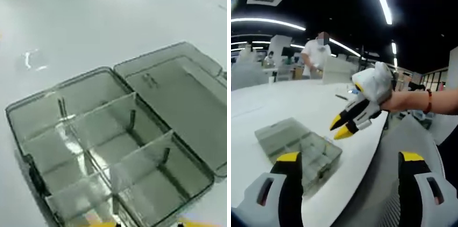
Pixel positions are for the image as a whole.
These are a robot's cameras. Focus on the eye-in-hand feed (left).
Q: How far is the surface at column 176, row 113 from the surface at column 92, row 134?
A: about 8.4 cm
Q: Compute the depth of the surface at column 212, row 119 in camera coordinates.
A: about 23.5 cm
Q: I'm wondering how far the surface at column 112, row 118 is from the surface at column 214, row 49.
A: about 24.4 cm
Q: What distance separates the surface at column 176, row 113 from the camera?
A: about 23.8 cm
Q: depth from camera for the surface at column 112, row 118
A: about 23.0 cm
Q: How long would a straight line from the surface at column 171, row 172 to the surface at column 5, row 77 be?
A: about 25.6 cm
